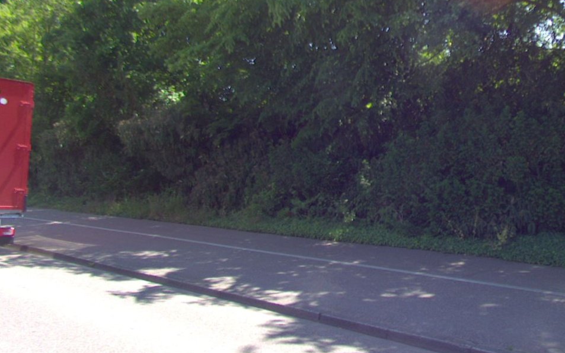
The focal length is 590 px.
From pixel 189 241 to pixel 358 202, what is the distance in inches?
170

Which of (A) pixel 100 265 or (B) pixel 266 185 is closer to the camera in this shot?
(A) pixel 100 265

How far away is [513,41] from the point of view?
41.8 ft

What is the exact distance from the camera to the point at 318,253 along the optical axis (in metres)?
12.0

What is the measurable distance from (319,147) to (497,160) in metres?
6.01

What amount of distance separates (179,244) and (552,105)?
894 cm

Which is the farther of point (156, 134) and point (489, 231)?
point (156, 134)

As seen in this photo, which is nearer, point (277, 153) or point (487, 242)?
point (487, 242)

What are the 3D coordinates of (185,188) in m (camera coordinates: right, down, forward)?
(-3.16, 0.38, 20.74)

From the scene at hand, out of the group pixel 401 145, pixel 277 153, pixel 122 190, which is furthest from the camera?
pixel 122 190

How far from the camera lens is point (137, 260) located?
12162mm

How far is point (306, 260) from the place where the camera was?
11.2m

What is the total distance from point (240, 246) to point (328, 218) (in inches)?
110

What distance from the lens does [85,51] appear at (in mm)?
23515

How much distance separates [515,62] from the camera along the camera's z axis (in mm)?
11084

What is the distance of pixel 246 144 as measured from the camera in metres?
19.8

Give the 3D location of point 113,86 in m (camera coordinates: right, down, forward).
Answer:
(-5.81, -3.07, 21.95)

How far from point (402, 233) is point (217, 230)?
645 cm

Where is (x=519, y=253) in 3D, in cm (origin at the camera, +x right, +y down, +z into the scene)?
(404, 130, 968)

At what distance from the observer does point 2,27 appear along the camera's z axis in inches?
1374

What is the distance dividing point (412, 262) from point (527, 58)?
548cm

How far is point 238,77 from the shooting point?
18.7m

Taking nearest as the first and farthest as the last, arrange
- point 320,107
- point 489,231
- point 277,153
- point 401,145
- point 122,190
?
point 489,231
point 401,145
point 320,107
point 277,153
point 122,190
